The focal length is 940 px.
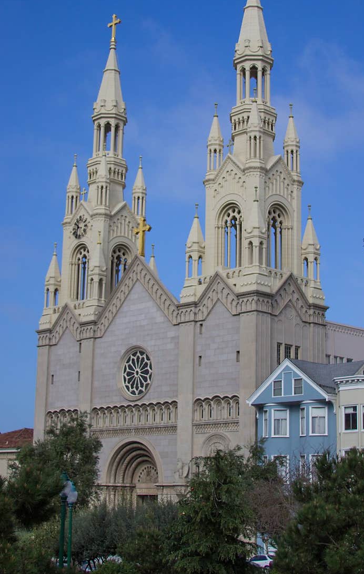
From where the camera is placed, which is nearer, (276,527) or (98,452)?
(276,527)

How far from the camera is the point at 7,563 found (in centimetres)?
1958

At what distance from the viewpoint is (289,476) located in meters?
50.1

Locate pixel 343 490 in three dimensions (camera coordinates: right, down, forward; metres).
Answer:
(4.65, 5.86, 27.01)

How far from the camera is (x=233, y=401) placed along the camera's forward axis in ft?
205

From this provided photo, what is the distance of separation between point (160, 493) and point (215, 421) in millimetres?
7281

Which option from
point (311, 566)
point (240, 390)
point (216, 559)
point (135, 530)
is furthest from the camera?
point (240, 390)

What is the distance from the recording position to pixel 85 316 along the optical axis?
76513 millimetres

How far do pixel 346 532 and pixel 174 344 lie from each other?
139ft

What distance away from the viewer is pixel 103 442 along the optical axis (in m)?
71.9

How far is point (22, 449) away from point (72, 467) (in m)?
3.91

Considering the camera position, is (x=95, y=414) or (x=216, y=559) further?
(x=95, y=414)

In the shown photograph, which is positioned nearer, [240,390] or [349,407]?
[349,407]

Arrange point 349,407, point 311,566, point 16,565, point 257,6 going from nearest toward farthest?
1. point 16,565
2. point 311,566
3. point 349,407
4. point 257,6

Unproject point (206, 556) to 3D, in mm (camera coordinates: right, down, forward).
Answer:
(818, 8846, 30768)

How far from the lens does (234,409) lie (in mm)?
62181

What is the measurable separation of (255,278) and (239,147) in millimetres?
11874

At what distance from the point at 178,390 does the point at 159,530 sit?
30.5 metres

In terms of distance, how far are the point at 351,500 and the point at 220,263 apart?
138 ft

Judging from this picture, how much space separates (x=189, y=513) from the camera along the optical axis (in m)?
31.9

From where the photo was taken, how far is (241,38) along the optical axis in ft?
237

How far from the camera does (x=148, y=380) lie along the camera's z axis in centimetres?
6967

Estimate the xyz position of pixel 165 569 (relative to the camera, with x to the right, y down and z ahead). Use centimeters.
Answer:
(-57, 1006, 3341)
